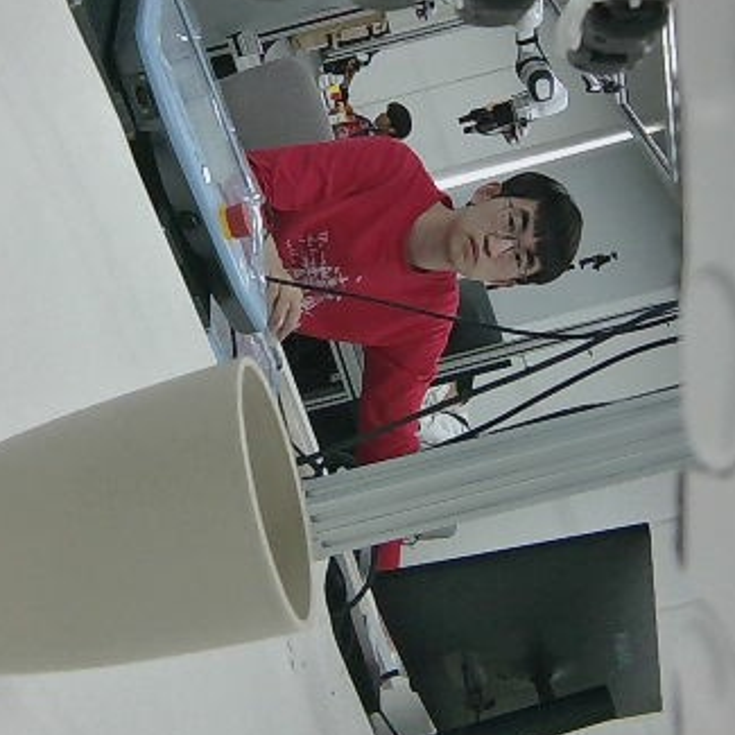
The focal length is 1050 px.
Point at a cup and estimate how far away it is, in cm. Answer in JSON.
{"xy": [134, 528], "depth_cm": 22.8}
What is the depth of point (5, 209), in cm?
37.6
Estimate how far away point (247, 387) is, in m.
0.268
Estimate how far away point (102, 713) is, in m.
0.343
